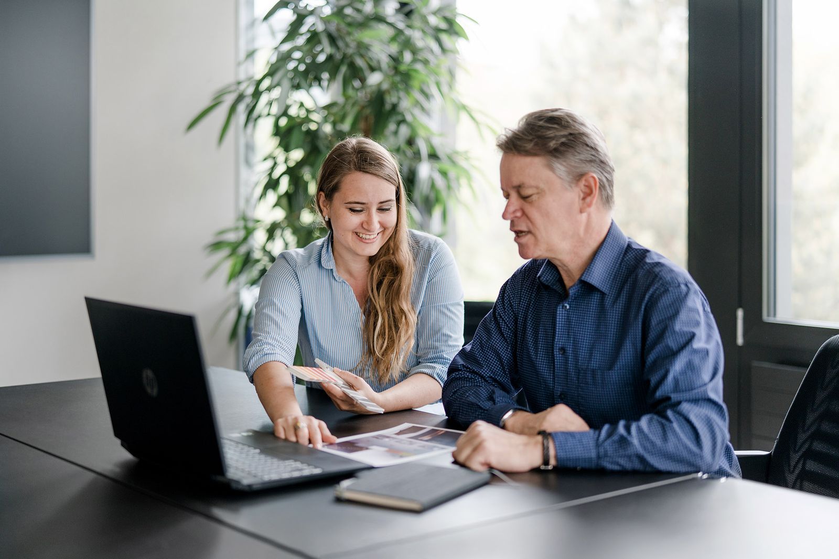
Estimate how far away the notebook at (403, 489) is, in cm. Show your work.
Opposite edges: (335, 496), (490, 474)
Physical size ≈ 23.1 cm
Apparent size = √((490 − 335)² + (496 − 474)²) = 157 px
Focal length ≈ 860 px
Depth = focal length × physical size / apparent size = 860 × 23.1 / 157 = 126.5 cm
